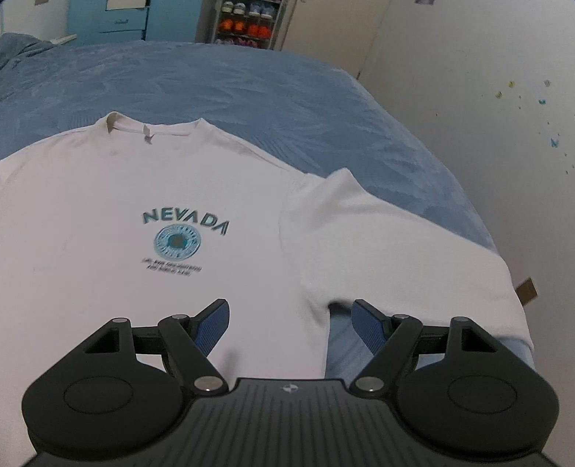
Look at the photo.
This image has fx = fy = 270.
**Question:** please estimate depth for pixel (107, 48)
**Answer:** Roughly 73.0 cm.

**Question:** How much deeper does pixel (406, 25) sit in the image than pixel (487, 246)?
**Answer:** Roughly 114.3 cm.

**Question:** Estimate how far from the lens pixel (269, 181) is.
**Answer:** Roughly 32.4 cm.

**Question:** Depth-wise, pixel (440, 144) or pixel (249, 340): which comes first?
**Answer:** Pixel (249, 340).

**Question:** Please tell me the depth of pixel (257, 297) as seen from the camera.
**Answer:** Roughly 22.9 cm.

**Question:** how far pixel (269, 181) from pixel (406, 25)
**Answer:** Roughly 212.3 cm.

